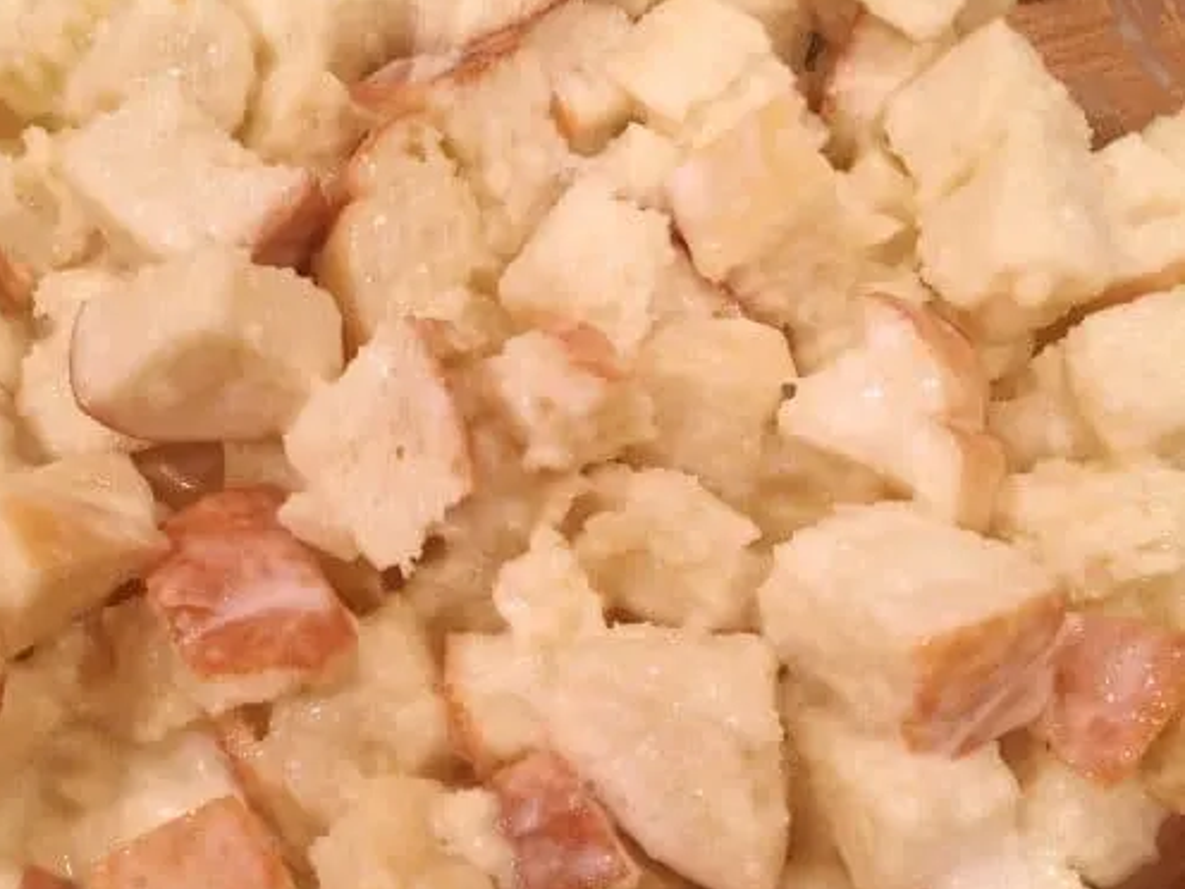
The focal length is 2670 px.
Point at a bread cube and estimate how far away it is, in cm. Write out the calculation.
Pixel: (913, 624)
Edges: (772, 569), (1047, 677)
Size in pixels = sqrt((1047 - 772)^2 + (677 - 569)^2) = 295 px
Actual size ≈ 3.4 cm
Depth = focal length * actual size / size in pixels = 2670 * 3.4 / 295 = 30.8 cm
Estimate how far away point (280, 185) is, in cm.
34.3
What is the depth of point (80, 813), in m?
0.329
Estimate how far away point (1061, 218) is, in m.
0.335
